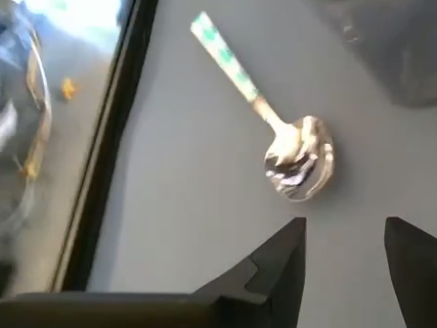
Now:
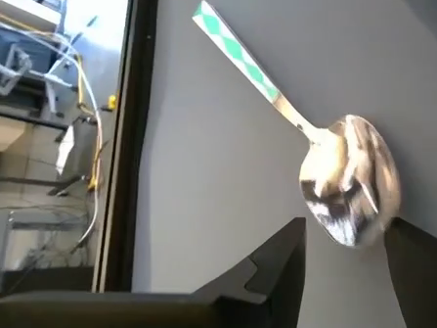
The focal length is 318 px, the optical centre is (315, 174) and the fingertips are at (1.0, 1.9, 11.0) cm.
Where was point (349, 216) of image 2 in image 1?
[296, 176]
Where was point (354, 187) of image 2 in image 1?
[305, 158]
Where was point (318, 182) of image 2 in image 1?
[279, 157]
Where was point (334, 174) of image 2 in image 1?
[292, 152]
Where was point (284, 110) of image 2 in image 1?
[258, 109]
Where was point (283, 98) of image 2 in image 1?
[259, 99]
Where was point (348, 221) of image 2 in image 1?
[295, 178]
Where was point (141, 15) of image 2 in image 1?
[141, 15]
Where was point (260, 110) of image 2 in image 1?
[237, 110]
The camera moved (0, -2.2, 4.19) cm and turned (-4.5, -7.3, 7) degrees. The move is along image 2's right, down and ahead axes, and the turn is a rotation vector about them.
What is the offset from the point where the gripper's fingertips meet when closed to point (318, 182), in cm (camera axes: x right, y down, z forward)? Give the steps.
In image 1: (279, 157)
Lens distortion: small
Corrected for the turn = (279, 157) rotated by (4.5, 7.3, -7) degrees = (316, 134)
Parallax in y = 134 - 182 = -48 px
Pixels from centre = 134 - 174 = -40 px
Depth = (focal length * move down - pixels from centre * move ahead) / parallax = (318 * (-2.2) - (-40) * 4.19) / (-48) = (-699.6 - (-167.6)) / (-48) = -532 / (-48) = 11.1 cm
Right of the camera = (x - centre x) * depth / focal length = (318 - 315) * 11.1 / 318 = 0.1 cm
Down from the camera = (y - centre y) * depth / focal length = (182 - 174) * 11.1 / 318 = 0.3 cm
Offset = (right, down, depth) - fingertips = (0.1, 0.3, 11.1) - (1.0, 1.9, 11.0) = (-0.9, -1.6, 0.1) cm
Between the fingers? maybe
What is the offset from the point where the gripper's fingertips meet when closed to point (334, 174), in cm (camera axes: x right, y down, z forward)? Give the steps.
In image 1: (292, 152)
Lens distortion: small
Corrected for the turn = (292, 152) rotated by (4.5, 7.3, -7) degrees = (328, 127)
Parallax in y = 127 - 174 = -47 px
Pixels from centre = 127 - 174 = -47 px
Depth = (focal length * move down - pixels from centre * move ahead) / parallax = (318 * (-2.2) - (-47) * 4.19) / (-47) = (-699.6 - (-196.93)) / (-47) = -502.67 / (-47) = 10.7 cm
Right of the camera = (x - centre x) * depth / focal length = (334 - 315) * 10.7 / 318 = 0.6 cm
Down from the camera = (y - centre y) * depth / focal length = (174 - 174) * 10.7 / 318 = 0.0 cm
Offset = (right, down, depth) - fingertips = (0.6, 0.0, 10.7) - (1.0, 1.9, 11.0) = (-0.4, -1.9, -0.3) cm
Between the fingers? no
